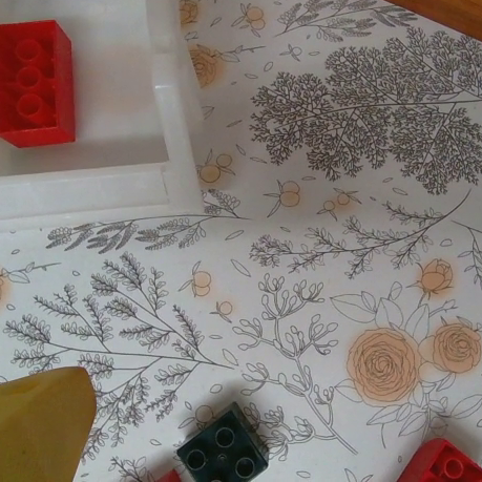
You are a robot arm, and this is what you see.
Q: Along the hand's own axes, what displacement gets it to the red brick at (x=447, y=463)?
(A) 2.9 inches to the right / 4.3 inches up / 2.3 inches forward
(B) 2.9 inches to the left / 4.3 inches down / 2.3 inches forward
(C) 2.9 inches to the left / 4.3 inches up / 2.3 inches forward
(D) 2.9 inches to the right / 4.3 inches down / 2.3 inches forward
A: (D)
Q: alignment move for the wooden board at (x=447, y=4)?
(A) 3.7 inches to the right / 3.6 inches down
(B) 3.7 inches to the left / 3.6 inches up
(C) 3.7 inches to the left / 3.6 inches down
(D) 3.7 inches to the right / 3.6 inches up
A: (D)
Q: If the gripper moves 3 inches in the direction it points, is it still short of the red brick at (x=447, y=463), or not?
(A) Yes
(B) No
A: (B)
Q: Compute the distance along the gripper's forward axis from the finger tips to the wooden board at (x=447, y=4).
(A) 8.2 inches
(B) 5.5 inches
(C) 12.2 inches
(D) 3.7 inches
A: (A)
